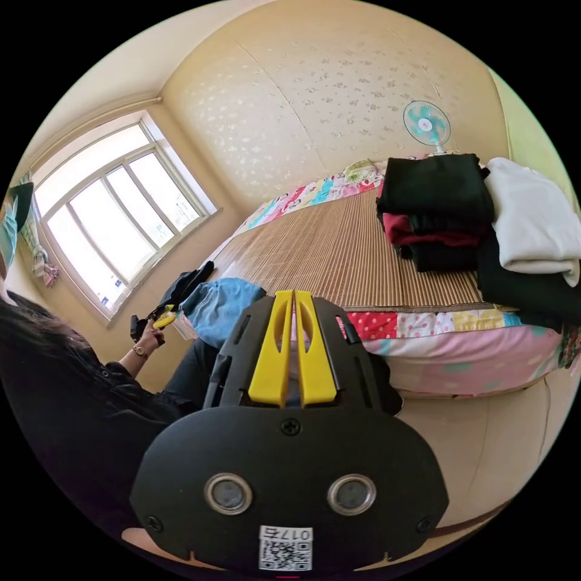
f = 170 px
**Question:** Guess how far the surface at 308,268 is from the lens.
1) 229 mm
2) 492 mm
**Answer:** 2) 492 mm

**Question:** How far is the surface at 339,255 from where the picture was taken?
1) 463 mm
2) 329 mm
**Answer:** 1) 463 mm

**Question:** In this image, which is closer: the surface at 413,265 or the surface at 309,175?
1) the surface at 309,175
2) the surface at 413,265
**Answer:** 2) the surface at 413,265

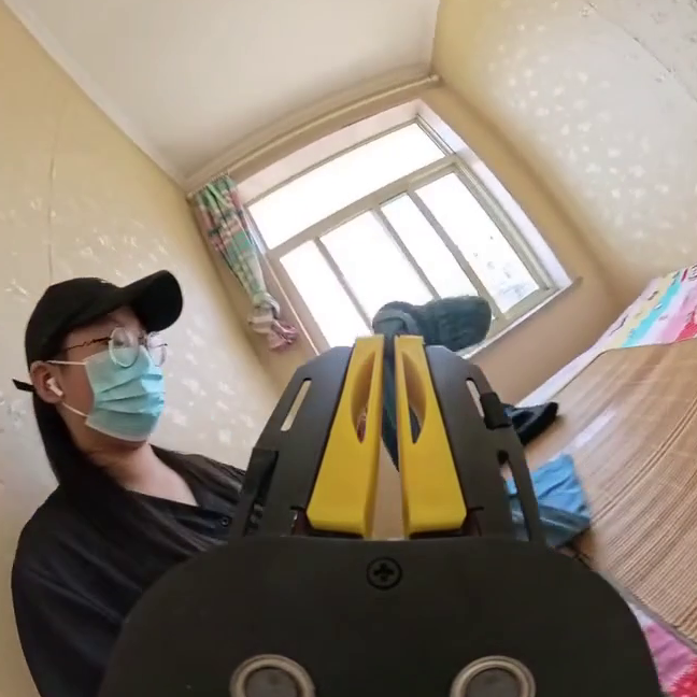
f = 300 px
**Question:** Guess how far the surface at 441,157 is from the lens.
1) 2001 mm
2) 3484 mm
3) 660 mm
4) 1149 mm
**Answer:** 1) 2001 mm

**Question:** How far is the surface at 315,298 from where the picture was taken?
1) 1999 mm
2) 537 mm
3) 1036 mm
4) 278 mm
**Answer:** 1) 1999 mm

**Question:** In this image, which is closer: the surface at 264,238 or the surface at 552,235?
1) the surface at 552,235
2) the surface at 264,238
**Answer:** 1) the surface at 552,235

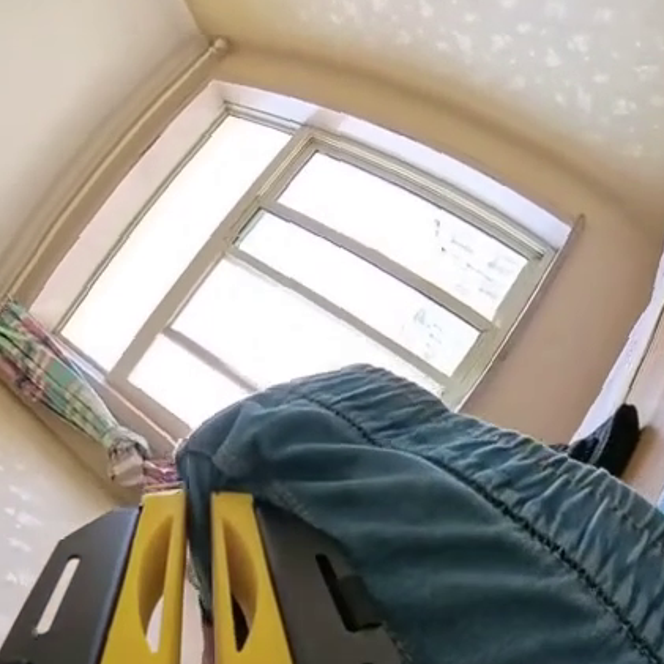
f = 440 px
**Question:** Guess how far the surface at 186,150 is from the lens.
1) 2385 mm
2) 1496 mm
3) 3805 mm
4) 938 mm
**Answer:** 1) 2385 mm

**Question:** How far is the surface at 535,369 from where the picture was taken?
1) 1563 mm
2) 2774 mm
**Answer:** 1) 1563 mm

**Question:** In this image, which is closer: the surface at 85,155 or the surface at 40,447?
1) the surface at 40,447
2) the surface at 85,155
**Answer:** 1) the surface at 40,447

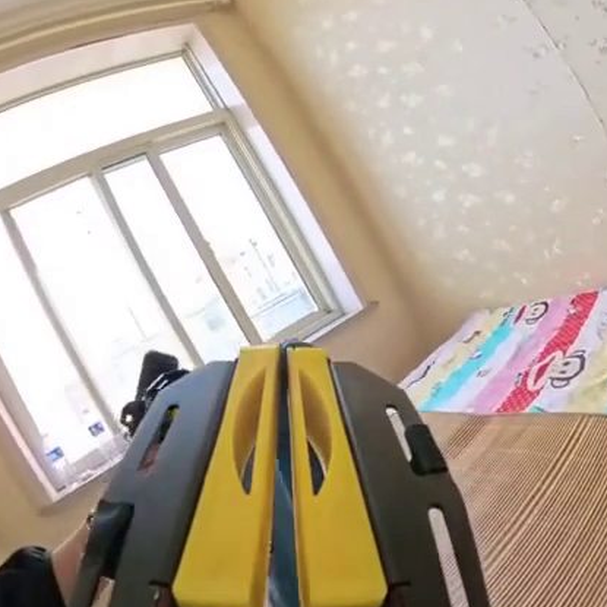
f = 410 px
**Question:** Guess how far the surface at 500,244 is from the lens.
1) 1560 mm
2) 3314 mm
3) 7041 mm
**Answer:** 1) 1560 mm

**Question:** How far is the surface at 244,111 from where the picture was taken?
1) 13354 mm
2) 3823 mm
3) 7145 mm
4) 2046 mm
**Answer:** 4) 2046 mm

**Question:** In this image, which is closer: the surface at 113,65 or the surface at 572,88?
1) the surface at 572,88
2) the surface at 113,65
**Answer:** 1) the surface at 572,88

